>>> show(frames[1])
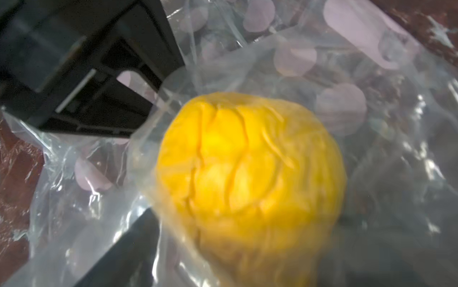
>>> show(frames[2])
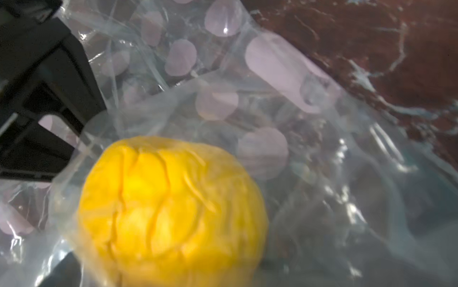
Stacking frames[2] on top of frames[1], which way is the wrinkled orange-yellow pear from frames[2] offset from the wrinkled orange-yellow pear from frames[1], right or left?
left
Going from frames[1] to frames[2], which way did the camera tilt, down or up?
up
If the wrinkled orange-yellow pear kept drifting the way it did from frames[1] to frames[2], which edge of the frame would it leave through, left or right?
left
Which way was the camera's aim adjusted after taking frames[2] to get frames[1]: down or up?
down
